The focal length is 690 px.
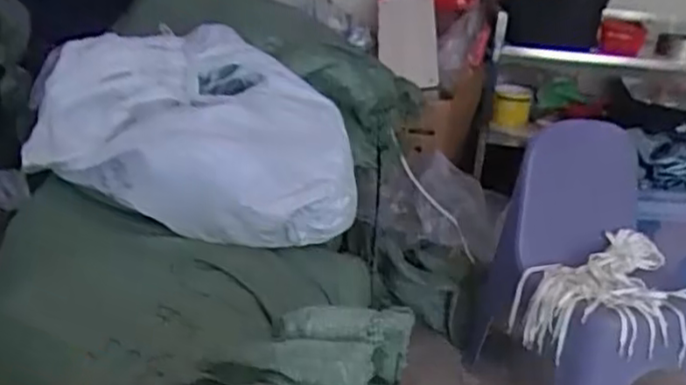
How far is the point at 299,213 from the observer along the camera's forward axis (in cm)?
123.4

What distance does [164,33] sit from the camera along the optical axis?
1389 millimetres

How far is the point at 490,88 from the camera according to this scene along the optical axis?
189.3 centimetres

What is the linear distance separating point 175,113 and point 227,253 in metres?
0.285

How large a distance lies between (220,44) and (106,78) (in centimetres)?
28.1

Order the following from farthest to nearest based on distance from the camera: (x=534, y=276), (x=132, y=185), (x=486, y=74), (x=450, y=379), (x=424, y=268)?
(x=486, y=74) → (x=424, y=268) → (x=450, y=379) → (x=534, y=276) → (x=132, y=185)

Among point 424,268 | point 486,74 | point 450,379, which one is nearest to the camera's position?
point 450,379

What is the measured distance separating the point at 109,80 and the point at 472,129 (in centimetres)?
102.2

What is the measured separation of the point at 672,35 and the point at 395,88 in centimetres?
72.8

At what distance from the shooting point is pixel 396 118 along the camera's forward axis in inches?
66.94

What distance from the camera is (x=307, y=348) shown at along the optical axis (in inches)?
25.52

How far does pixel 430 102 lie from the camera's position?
180.3 centimetres

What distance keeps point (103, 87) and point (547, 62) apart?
117.5 centimetres

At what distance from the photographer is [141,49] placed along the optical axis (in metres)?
1.321

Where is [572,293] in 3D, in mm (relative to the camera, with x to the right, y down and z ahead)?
(422, 186, 1273)

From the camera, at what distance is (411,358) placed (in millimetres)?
1541

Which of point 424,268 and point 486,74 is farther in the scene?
point 486,74

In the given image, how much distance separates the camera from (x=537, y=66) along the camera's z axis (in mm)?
1877

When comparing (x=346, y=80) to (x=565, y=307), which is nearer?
(x=565, y=307)

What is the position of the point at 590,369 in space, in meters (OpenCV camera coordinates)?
(0.452, 0.324, 1.267)

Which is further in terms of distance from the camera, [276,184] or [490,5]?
[490,5]

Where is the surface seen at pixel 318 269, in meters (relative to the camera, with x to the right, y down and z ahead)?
(-0.042, 0.134, 1.186)

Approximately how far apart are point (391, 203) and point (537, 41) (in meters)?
0.557
